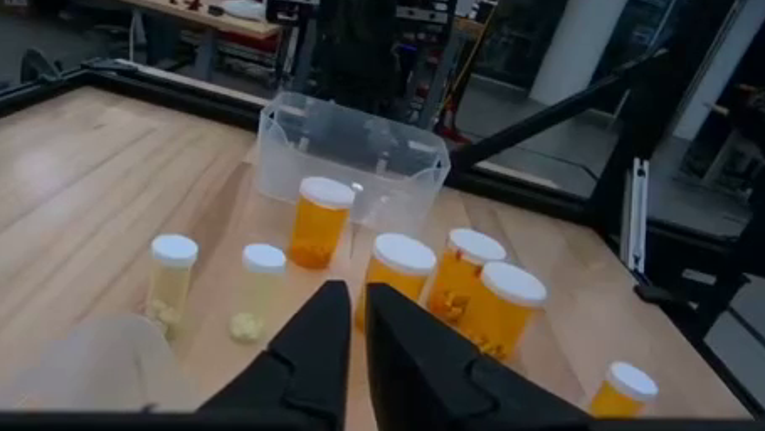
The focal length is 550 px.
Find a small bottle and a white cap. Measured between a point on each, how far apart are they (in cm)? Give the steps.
Small bottle: at (263, 256), depth ≈ 33.7 cm
White cap: at (400, 251), depth ≈ 38.1 cm
Gap across the image ≈ 9.2 cm
Depth gap = 38.1 − 33.7 = 4.4 cm
Total distance = √(gap across the image² + depth gap²) = √(9.2² + 4.4²) = 10.2 cm
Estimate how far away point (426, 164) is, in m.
0.624
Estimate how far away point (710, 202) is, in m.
3.327
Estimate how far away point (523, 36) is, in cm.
418.5
